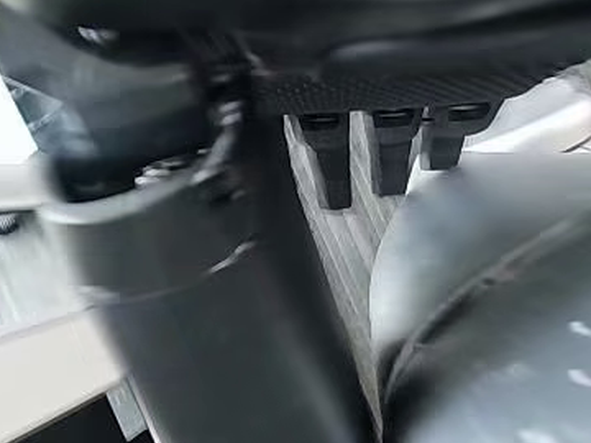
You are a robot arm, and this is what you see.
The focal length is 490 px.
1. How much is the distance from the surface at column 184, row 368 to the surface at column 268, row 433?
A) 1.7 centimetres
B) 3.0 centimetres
A)
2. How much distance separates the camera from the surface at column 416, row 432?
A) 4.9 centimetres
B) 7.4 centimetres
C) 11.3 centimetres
B)
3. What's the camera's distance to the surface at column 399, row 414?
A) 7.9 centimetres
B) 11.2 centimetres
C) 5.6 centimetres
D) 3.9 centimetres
A)
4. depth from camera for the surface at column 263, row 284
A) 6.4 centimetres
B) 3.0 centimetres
A)
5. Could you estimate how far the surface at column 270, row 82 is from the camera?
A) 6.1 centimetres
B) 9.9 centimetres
A)
